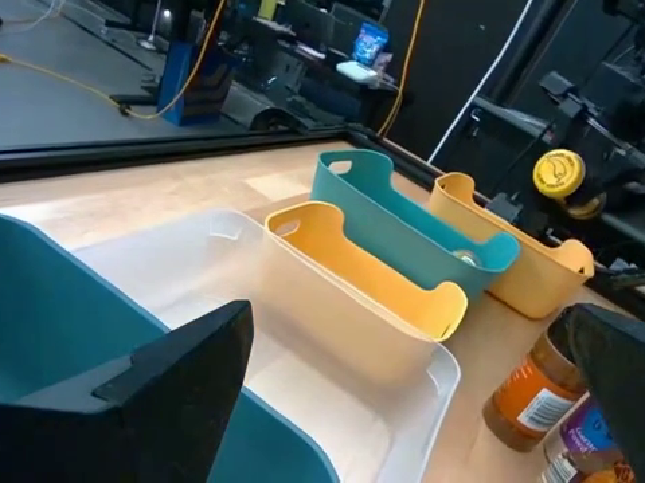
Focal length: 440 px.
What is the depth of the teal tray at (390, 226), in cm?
38.7
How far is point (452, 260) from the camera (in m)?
0.354
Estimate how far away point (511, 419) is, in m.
0.312
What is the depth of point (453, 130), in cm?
120.3
